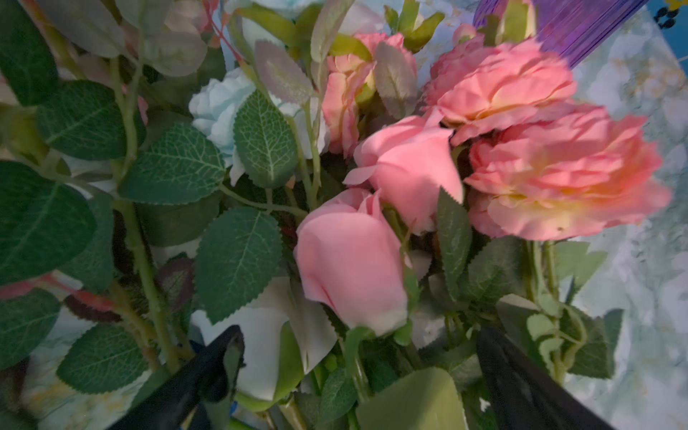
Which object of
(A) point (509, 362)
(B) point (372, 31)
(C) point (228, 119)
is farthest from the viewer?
(B) point (372, 31)

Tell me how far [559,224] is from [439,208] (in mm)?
51

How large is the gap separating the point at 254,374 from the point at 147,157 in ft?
0.323

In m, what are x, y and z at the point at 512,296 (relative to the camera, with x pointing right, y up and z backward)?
(0.082, -0.047, -0.126)

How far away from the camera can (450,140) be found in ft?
0.404

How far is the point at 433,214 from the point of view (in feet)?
0.374

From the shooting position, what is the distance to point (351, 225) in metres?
0.089

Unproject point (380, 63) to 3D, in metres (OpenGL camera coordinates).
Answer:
(0.014, 0.072, -0.134)

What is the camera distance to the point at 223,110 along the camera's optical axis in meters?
0.107

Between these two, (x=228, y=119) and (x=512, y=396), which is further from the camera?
(x=228, y=119)

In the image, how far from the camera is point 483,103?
0.114 meters

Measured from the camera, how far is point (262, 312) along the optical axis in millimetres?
108

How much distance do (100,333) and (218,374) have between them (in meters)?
0.075

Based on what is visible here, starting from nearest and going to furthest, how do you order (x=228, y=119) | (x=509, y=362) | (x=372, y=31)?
(x=509, y=362), (x=228, y=119), (x=372, y=31)

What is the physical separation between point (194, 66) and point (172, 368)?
5.30 inches

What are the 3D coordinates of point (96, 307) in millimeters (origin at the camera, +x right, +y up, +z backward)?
(-103, -39, -95)

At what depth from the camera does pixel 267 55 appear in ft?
0.328

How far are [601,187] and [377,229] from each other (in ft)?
0.293

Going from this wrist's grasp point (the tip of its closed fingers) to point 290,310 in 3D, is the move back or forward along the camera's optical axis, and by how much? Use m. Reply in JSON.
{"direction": "forward", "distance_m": 0.022}

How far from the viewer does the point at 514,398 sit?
0.247 feet

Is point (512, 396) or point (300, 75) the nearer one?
point (512, 396)

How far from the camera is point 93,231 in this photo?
0.272 feet

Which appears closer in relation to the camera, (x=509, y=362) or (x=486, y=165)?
(x=509, y=362)

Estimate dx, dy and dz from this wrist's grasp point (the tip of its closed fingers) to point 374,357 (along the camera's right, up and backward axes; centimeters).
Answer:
(1.0, -2.9, -3.5)

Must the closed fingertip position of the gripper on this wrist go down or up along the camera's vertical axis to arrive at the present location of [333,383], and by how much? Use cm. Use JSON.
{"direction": "down", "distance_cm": 4.7}

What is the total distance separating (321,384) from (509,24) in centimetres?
22.7

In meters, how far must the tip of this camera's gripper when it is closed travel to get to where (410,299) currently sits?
0.026
